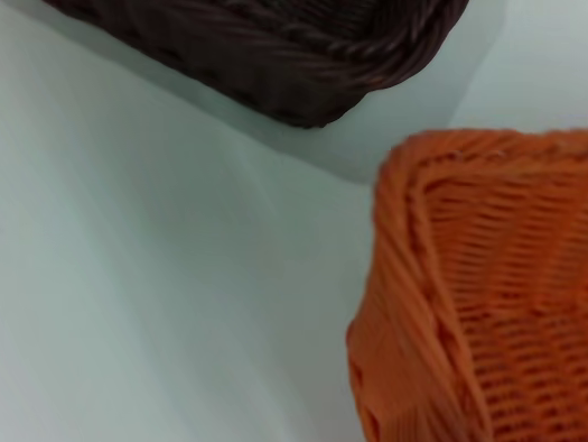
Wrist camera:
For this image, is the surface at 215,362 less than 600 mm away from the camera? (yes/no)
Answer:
yes
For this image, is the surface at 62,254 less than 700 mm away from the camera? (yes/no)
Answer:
yes
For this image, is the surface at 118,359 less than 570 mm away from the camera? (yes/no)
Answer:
yes
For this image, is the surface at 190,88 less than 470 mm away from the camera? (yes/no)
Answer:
yes
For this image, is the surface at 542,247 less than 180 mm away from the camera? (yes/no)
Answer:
no
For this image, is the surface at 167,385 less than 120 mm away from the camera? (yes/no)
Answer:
no
